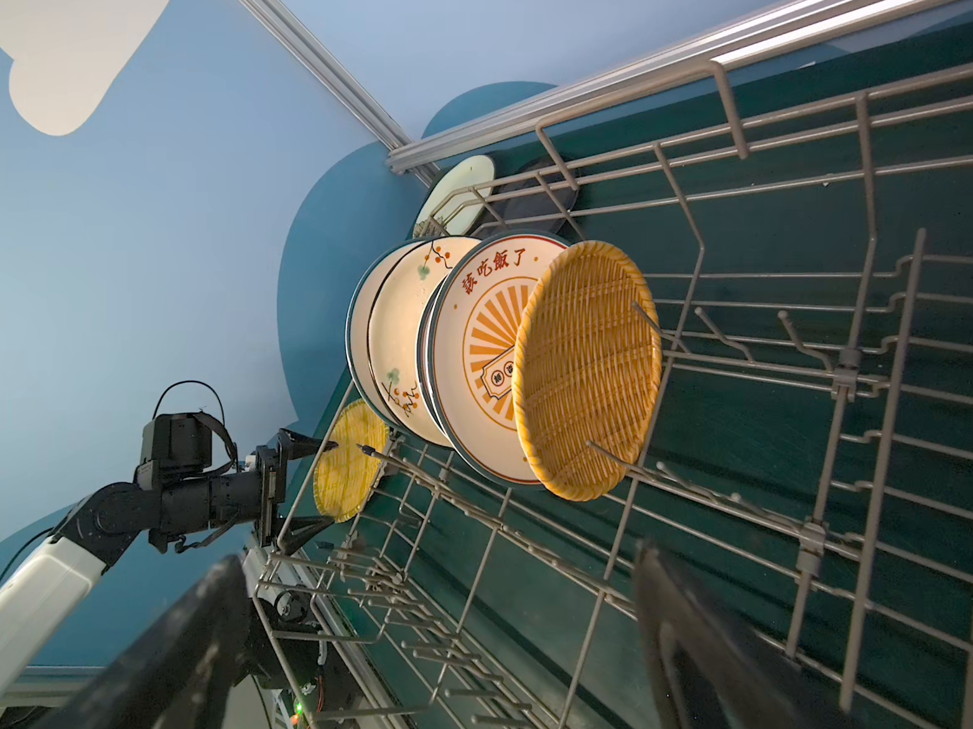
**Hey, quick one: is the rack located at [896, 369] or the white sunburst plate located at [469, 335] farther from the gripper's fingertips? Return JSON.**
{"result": "rack"}

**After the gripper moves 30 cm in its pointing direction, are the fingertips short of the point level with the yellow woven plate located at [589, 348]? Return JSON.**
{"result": false}

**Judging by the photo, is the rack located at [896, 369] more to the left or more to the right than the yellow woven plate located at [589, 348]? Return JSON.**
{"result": "right"}

